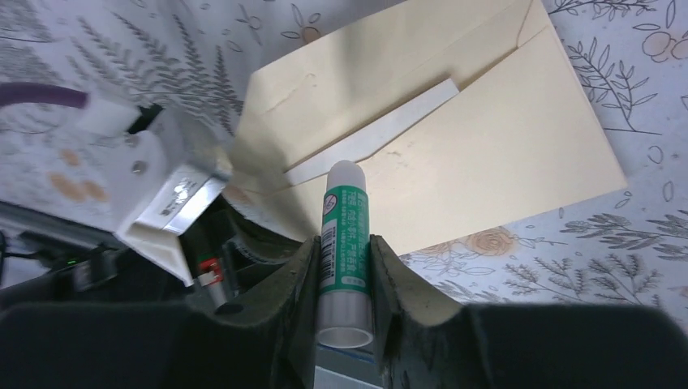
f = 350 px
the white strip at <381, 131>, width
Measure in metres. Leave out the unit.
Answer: 0.015
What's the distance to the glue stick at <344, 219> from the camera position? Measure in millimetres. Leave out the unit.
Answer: 134
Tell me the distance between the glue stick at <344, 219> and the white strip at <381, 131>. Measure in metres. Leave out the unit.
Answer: 0.086
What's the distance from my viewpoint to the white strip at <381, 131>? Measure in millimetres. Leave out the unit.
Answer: 202
